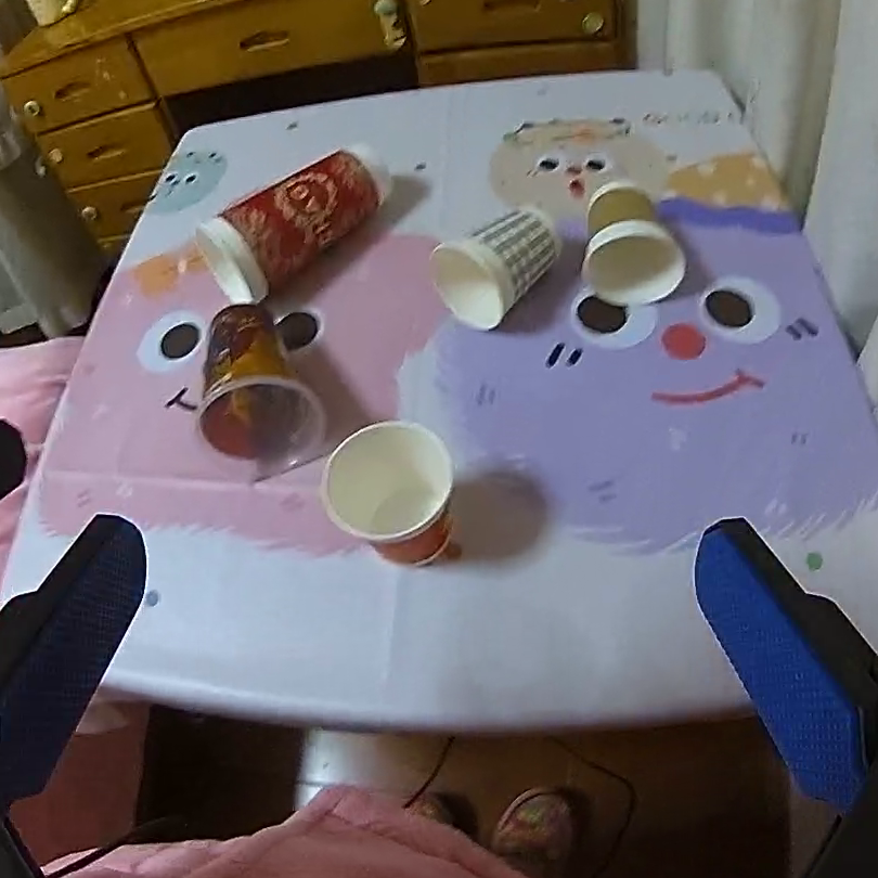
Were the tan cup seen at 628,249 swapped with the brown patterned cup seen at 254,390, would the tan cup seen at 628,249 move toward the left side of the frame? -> yes
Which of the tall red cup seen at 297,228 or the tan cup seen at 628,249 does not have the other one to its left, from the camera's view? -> the tall red cup
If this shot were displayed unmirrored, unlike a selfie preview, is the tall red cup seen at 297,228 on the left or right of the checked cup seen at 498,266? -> left
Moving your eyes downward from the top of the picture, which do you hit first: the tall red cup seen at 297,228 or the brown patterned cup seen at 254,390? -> the tall red cup
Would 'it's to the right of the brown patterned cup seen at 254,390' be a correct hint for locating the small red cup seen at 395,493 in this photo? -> yes
